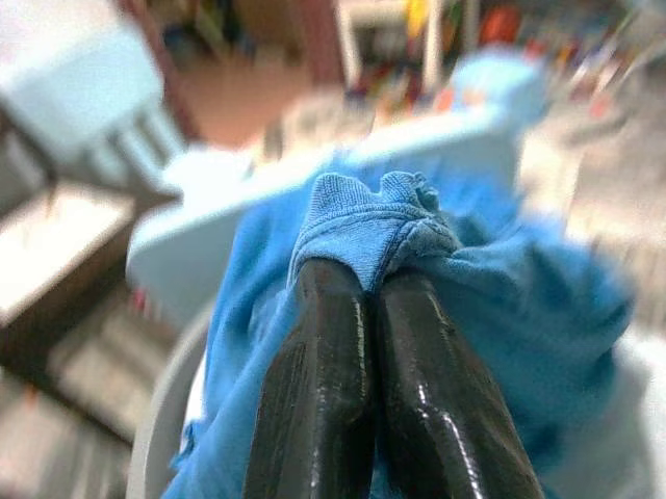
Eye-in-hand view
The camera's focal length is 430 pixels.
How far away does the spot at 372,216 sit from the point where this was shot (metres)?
0.096
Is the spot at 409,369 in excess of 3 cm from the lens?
yes
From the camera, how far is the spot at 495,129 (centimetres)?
38.0
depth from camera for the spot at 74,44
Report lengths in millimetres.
977
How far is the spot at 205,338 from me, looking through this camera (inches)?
13.6
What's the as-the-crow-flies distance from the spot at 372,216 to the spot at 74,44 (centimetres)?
117.6
